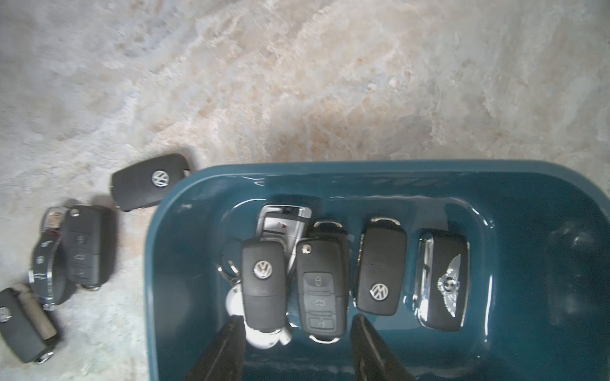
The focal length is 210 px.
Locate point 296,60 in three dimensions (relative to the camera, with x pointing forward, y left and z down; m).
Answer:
(0.177, 0.001, -0.106)

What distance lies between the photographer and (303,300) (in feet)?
0.492

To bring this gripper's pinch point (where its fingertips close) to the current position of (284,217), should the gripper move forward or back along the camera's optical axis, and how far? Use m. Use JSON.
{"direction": "forward", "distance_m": 0.070}

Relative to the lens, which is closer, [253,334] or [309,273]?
[309,273]

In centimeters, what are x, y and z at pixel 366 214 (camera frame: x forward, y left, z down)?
(17.4, -5.7, 1.3)

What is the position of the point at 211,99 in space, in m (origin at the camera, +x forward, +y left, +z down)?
(0.185, 0.074, -0.080)

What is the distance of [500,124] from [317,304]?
0.621 ft

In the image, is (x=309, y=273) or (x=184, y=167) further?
(x=184, y=167)

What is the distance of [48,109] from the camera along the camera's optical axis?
19.7 centimetres

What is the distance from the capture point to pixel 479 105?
16.6cm

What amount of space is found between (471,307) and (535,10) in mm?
216

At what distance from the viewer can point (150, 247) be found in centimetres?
12.0

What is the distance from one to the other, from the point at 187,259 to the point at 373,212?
0.146 metres

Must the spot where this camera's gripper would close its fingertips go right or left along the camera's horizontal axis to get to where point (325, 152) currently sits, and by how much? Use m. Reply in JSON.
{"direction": "right", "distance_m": 0.023}

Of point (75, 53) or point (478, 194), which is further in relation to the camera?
point (75, 53)

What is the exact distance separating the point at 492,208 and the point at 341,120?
0.426 feet

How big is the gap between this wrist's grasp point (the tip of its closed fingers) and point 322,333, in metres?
0.068

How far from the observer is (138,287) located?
196mm

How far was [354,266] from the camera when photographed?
17.6 centimetres

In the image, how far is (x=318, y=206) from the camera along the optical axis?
175 mm

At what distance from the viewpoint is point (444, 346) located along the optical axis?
0.173m

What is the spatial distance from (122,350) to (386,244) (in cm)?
25.4

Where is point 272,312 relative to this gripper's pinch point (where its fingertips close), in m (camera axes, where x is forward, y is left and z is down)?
(0.060, 0.018, 0.027)

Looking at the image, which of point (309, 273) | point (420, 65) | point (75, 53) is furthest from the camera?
point (75, 53)

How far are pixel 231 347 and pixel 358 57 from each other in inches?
7.75

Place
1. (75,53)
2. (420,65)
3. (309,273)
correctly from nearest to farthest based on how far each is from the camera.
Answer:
(309,273) < (420,65) < (75,53)

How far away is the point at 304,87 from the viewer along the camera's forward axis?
0.178 metres
